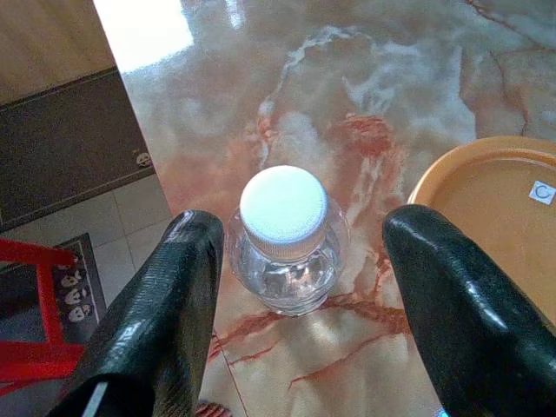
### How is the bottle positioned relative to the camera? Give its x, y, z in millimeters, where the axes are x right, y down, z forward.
2, 8, 99

